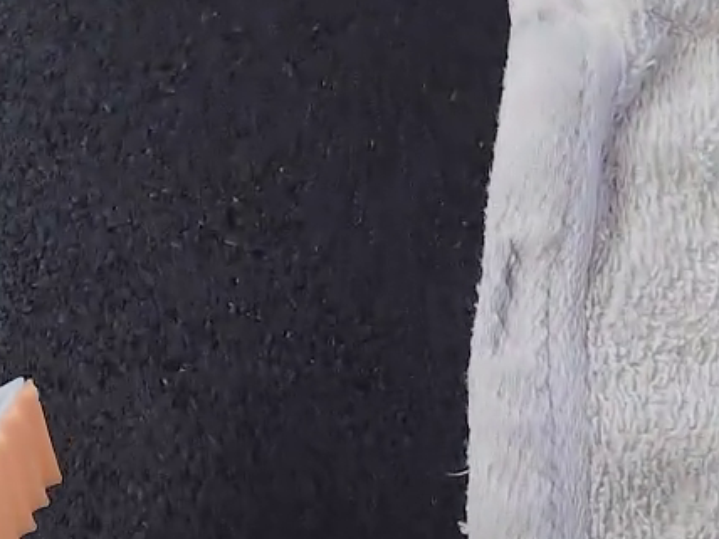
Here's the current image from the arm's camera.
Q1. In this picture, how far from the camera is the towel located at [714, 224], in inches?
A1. roughly 5.6 inches

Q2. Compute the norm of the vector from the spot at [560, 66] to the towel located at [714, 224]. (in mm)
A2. roughly 36 millimetres

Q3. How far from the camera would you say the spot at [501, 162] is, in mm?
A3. roughly 145 millimetres

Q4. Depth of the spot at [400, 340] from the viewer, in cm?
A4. roughly 14.0 centimetres

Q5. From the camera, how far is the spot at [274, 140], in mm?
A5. roughly 151 millimetres

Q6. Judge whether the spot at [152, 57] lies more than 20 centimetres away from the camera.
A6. no

